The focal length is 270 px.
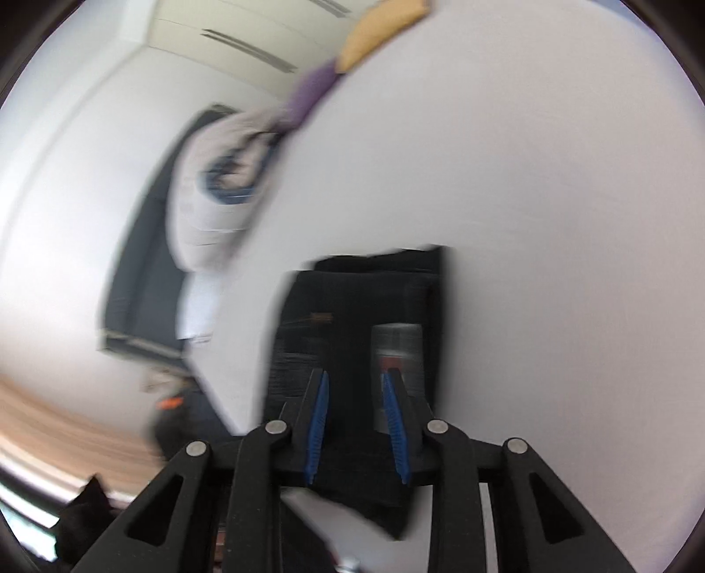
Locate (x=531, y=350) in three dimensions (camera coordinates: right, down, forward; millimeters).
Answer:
(106, 29, 132)

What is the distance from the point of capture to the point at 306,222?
0.47 m

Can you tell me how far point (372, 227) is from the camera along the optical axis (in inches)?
11.94

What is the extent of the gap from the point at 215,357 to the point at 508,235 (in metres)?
0.83

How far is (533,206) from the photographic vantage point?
0.15 metres

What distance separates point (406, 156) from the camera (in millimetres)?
295

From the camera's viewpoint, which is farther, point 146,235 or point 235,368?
point 146,235

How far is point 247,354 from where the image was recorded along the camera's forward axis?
0.52m

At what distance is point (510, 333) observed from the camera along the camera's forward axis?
0.15 meters

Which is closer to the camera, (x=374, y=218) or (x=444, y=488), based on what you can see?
(x=444, y=488)

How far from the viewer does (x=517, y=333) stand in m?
0.14

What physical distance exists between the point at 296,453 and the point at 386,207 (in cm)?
27.8

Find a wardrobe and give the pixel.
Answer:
(247, 31)

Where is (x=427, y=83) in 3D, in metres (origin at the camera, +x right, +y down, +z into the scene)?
(0.120, -0.349, 0.312)

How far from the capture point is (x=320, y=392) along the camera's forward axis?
0.321ft

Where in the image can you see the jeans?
(352, 308)

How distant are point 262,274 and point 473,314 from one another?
1.663ft

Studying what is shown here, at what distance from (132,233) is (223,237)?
3.001 ft

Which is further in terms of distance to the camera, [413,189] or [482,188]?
[413,189]
